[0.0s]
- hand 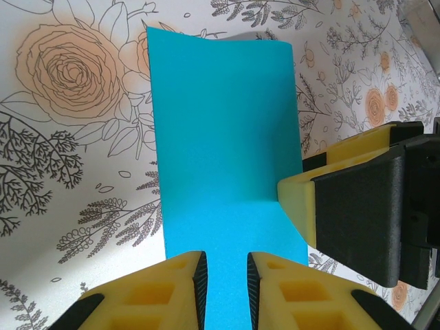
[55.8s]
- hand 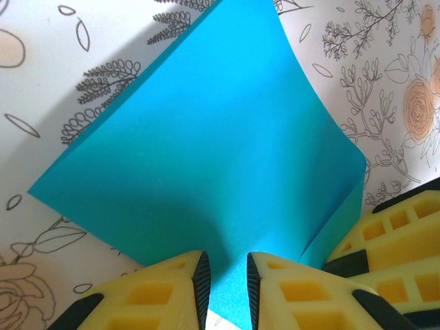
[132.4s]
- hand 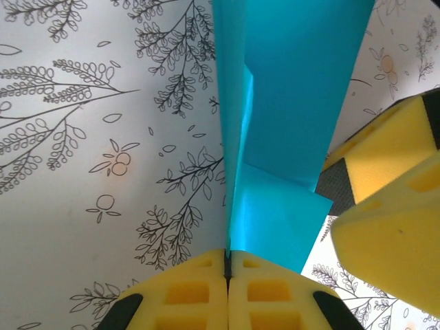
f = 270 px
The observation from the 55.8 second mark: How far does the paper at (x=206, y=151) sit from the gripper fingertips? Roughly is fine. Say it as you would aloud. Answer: forty millimetres
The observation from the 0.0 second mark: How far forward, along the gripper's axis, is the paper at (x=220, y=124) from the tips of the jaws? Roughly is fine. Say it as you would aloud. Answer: seventy-six millimetres
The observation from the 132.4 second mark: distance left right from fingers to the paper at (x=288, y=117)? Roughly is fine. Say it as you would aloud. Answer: right: twenty-eight millimetres
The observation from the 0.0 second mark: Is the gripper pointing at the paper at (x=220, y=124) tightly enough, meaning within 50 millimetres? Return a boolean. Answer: true
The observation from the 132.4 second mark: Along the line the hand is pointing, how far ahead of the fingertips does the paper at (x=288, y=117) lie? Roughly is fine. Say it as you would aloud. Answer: forty-nine millimetres
